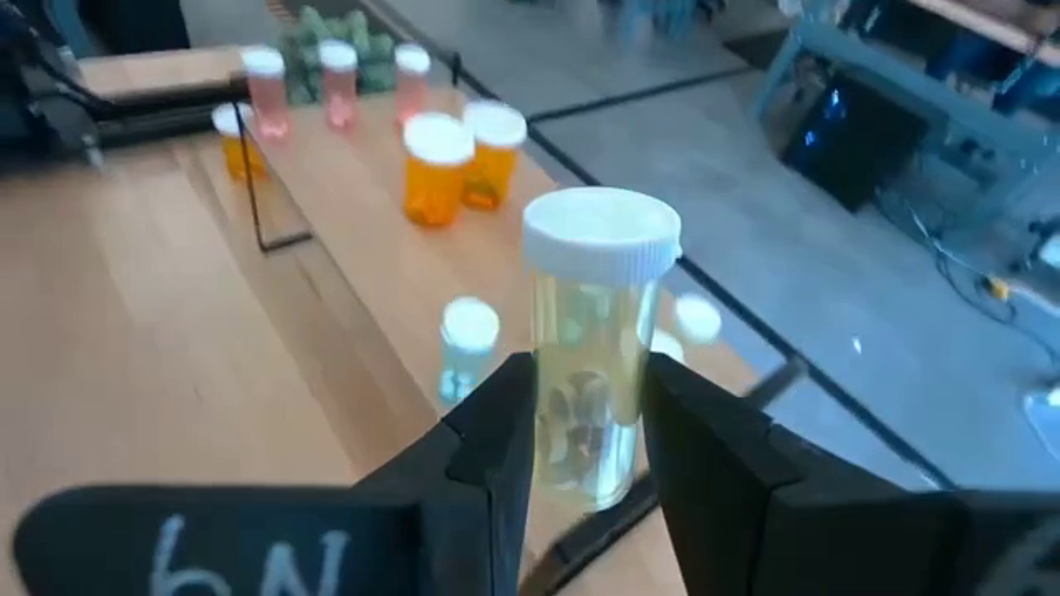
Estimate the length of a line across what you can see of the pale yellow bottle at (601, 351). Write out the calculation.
Real size ≈ 7.0 cm
Edges: (601, 187), (601, 510)
Apparent size = 510 - 187 = 323 px
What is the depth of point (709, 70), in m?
3.431
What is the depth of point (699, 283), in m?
1.889
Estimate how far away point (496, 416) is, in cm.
7.8
